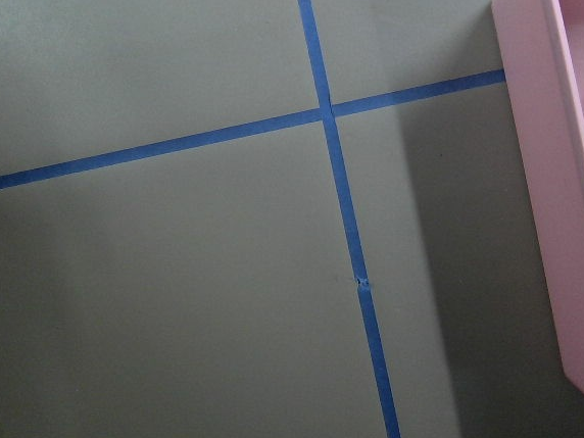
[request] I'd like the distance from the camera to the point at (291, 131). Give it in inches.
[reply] Estimated at 14 in.
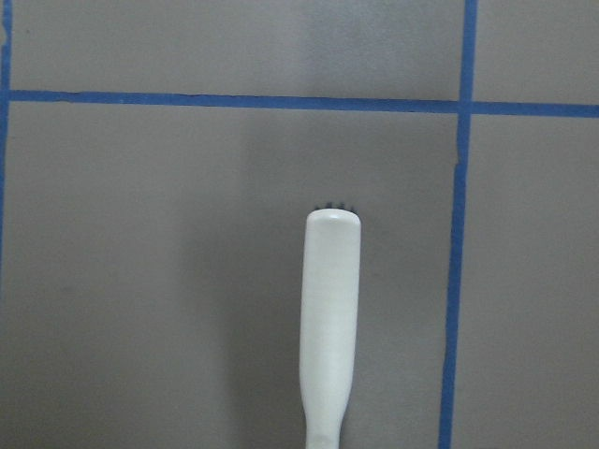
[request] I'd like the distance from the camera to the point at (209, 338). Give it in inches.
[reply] Estimated at 15 in.
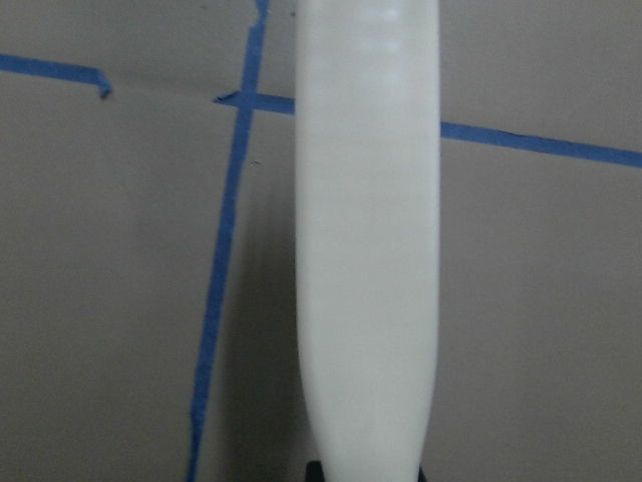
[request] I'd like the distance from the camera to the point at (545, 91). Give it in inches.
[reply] Estimated at 12 in.
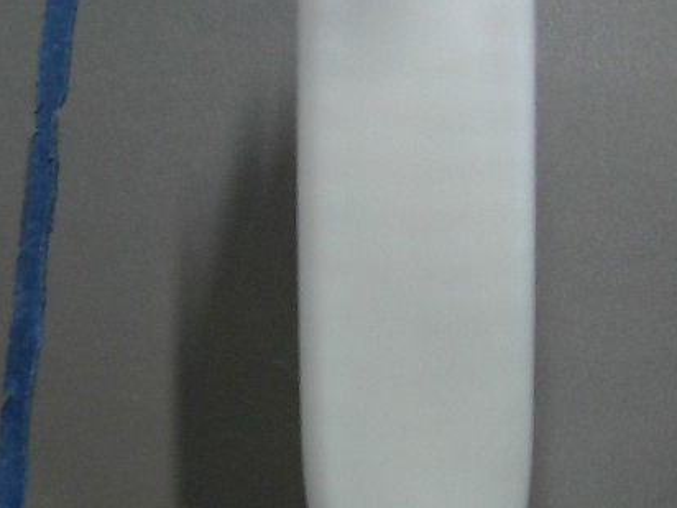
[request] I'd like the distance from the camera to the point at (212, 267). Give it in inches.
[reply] Estimated at 9 in.
